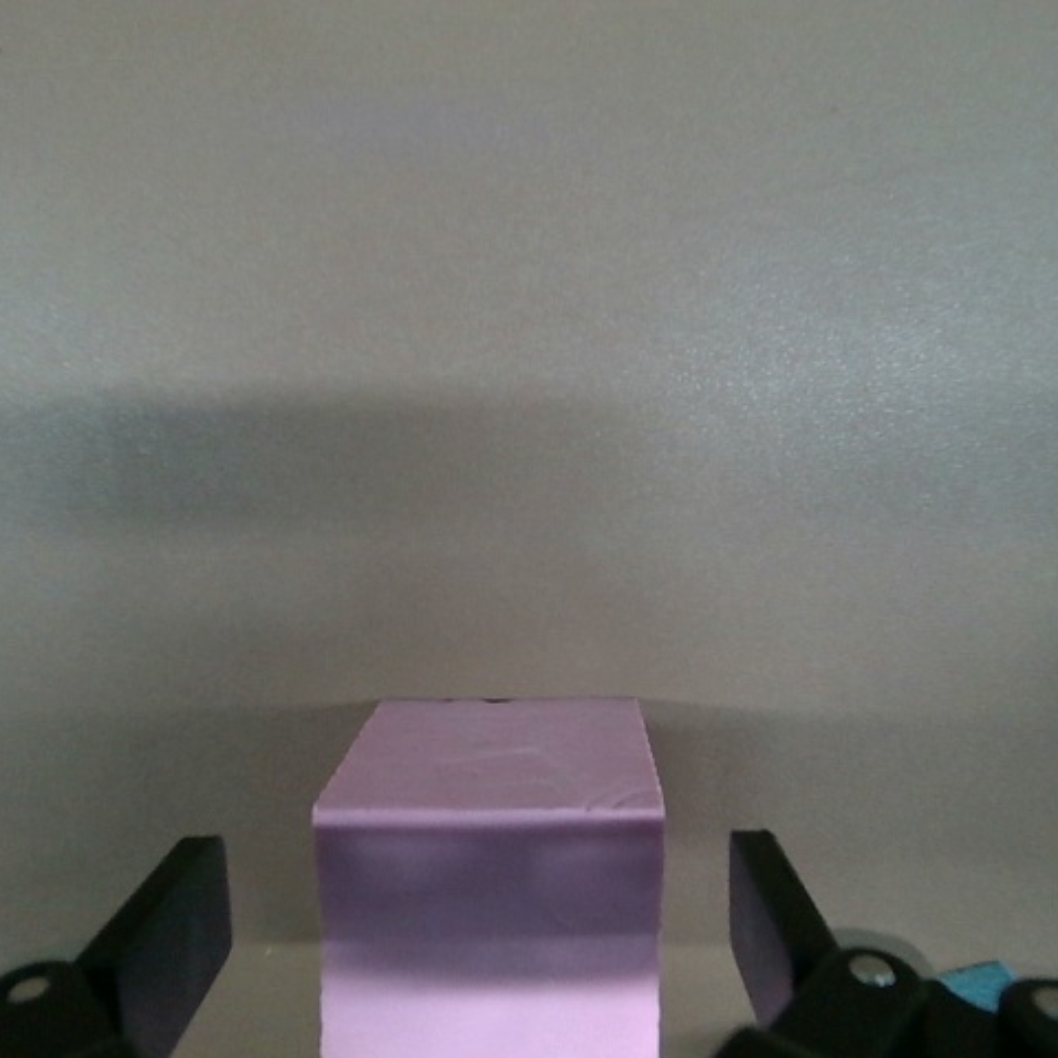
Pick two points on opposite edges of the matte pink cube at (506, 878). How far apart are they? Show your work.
Actual size ≈ 5.7 cm
Opposite edges: (318, 878), (662, 878)
Size in pixels = 662 - 318 = 344 px
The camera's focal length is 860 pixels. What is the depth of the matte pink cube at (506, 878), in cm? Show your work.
Depth = focal length * actual size / size in pixels = 860 * 5.7 / 344 = 14.2 cm
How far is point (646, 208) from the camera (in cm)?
19.0
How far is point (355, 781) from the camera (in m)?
0.15
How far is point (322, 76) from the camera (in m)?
0.19
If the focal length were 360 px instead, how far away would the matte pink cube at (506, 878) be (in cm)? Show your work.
Depth = focal length * actual size / size in pixels = 360 * 5.7 / 344 = 6.0 cm
